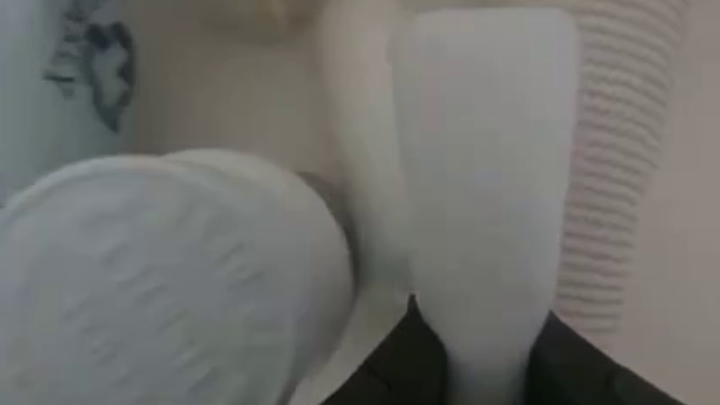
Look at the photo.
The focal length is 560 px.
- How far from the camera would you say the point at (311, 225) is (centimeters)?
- 9.3 cm
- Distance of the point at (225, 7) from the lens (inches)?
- 5.0 in
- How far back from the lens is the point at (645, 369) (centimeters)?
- 14.5 cm
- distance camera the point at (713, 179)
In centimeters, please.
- 14.5 cm
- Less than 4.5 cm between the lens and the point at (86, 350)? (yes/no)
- no
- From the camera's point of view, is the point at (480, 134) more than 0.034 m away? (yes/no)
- yes
